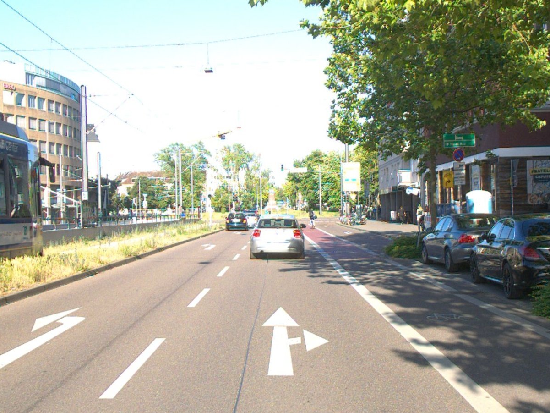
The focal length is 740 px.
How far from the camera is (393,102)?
26171mm

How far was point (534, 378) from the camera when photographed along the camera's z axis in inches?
267

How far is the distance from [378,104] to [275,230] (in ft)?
18.8

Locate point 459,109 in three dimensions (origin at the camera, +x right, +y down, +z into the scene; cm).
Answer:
(652, -326, 2598)

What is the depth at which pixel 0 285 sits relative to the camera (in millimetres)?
12746

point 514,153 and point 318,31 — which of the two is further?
point 514,153

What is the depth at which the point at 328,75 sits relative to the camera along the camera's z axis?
26.1m

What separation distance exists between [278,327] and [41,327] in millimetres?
3034

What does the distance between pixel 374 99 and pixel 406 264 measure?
19.1 ft

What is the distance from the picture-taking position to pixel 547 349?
27.4 feet

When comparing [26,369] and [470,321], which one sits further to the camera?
[470,321]

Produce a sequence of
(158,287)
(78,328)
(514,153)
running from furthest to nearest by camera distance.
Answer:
(514,153)
(158,287)
(78,328)

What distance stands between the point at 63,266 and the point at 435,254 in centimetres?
1016

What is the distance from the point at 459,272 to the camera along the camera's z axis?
60.9ft

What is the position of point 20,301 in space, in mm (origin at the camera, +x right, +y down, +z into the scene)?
(-4183, 1490, 12278)

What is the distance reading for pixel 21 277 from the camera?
14007 millimetres

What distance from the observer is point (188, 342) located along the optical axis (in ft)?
27.9

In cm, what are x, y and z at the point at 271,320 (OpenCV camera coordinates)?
(-4, 151, 1029)

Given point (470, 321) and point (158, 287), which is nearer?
point (470, 321)

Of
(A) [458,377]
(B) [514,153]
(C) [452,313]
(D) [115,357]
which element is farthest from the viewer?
(B) [514,153]

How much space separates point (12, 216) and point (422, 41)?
30.5ft

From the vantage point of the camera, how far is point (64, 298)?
12.8 metres

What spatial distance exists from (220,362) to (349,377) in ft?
4.52
